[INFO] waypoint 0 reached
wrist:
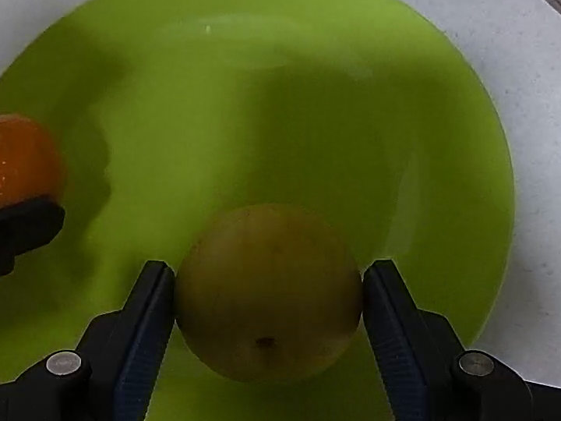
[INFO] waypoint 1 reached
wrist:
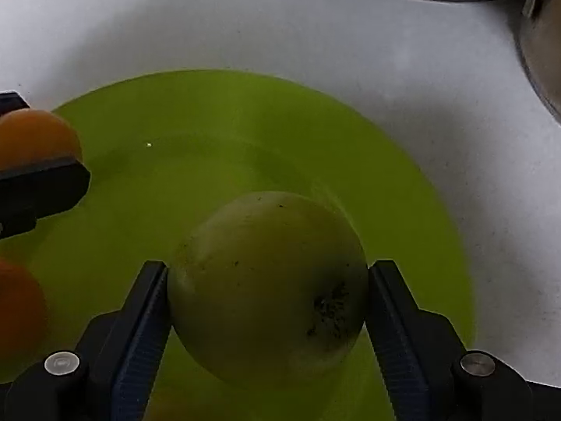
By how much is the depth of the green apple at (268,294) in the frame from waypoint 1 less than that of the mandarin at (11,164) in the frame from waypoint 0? 1.8in
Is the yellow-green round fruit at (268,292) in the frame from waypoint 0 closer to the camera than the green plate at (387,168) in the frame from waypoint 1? Yes
